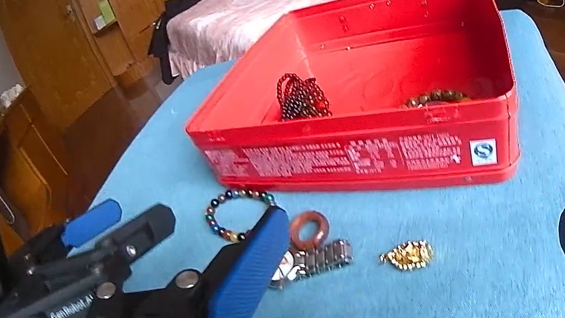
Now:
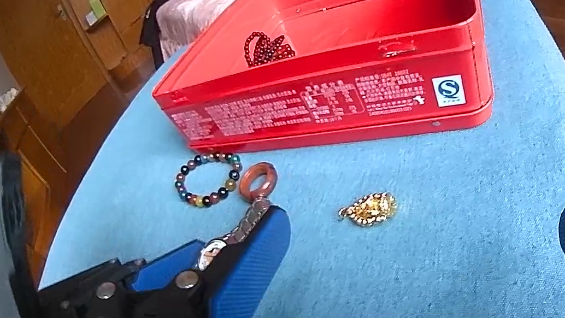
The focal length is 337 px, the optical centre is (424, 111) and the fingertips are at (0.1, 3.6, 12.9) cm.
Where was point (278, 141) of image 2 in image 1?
[315, 185]
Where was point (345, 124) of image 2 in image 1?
[383, 175]
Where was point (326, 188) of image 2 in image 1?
[365, 234]
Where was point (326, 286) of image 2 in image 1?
out of view
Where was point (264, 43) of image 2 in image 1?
[296, 84]
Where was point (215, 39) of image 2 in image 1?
[243, 75]
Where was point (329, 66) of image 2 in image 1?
[375, 126]
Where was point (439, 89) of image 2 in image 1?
[474, 151]
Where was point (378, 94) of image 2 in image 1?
[419, 152]
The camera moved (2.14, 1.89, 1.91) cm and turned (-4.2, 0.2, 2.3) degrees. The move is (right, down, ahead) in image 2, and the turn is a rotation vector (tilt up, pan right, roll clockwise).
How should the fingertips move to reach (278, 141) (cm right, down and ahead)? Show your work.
Same point in image 1: (315, 185)
Lens distortion: too large to triangulate
Depth by eye ≈ 21.1 cm
Right of the camera ≈ -9.8 cm
Down from the camera ≈ 2.0 cm
Offset = (right, down, depth) − fingertips = (-9.8, 2.0, 21.1) − (0.1, 3.6, 12.9) = (-9.9, -1.6, 8.2) cm
Would closing now pinch that exact spot? no
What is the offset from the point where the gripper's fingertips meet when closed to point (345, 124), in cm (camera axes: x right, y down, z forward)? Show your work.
Same point in image 1: (383, 175)
Lens distortion: small
With the camera's turn undone = (383, 175) rotated by (4.2, -0.2, -2.3) degrees = (384, 151)
Parallax in x = 384 − 345 = 39 px
Pixels from centre = 384 − 424 = -40 px
Depth = (focal length × move right − pixels from centre × move ahead) / parallax = (337 × 2.14 − (-40) × 1.91) / 39 = (721.18 − (-76.4)) / 39 = 797.58 / 39 = 20.5 cm
Right of the camera = (x − centre x) × depth / focal length = (345 − 424) × 20.5 / 337 = -4.8 cm
Down from the camera = (y − centre y) × depth / focal length = (124 − 111) × 20.5 / 337 = 0.8 cm
Offset = (right, down, depth) − fingertips = (-4.8, 0.8, 20.5) − (0.1, 3.6, 12.9) = (-4.9, -2.8, 7.6) cm
Would closing now pinch that exact spot? no
